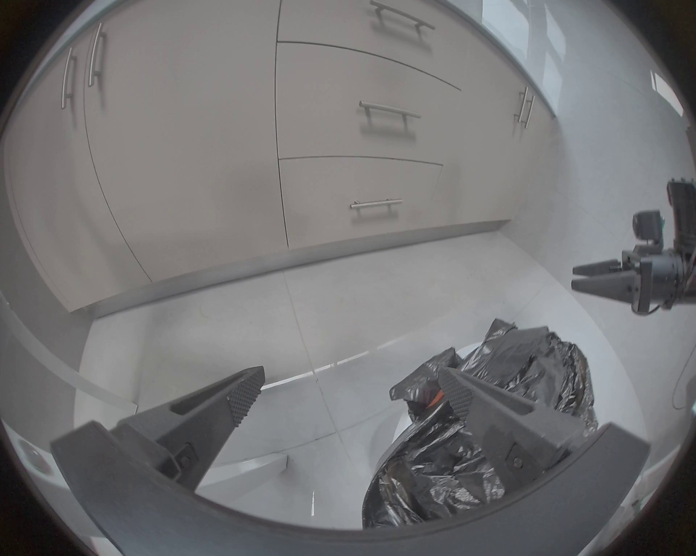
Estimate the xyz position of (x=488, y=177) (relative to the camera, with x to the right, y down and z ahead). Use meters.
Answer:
(0.536, -0.385, 0.557)

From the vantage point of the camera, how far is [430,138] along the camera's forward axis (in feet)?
1.27

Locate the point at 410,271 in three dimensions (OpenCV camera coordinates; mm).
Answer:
(216, -22, 619)

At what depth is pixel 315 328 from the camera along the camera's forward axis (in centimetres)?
44.2

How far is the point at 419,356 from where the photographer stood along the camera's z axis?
1.333 ft

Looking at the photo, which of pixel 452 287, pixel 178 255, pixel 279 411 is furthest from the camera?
pixel 452 287

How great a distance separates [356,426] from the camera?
0.965 feet

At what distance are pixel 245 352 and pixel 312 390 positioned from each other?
175 millimetres

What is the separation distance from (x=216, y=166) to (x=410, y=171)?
0.45m

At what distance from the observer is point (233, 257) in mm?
413

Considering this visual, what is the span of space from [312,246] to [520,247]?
1175 mm

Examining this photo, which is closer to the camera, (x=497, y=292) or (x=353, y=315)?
(x=353, y=315)

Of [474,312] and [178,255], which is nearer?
[178,255]

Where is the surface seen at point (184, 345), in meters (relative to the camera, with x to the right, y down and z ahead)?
(-0.402, 0.167, 0.357)

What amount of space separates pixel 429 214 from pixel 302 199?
1.381 feet

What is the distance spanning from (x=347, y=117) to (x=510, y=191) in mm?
877

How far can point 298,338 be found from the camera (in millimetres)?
419

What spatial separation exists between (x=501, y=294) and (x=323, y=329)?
64.4 centimetres

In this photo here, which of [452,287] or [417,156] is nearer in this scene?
[417,156]

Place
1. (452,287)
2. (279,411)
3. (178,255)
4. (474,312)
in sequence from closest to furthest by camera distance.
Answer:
(279,411) < (178,255) < (474,312) < (452,287)

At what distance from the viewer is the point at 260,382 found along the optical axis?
88mm

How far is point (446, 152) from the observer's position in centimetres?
43.3

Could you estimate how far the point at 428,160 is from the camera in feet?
1.43
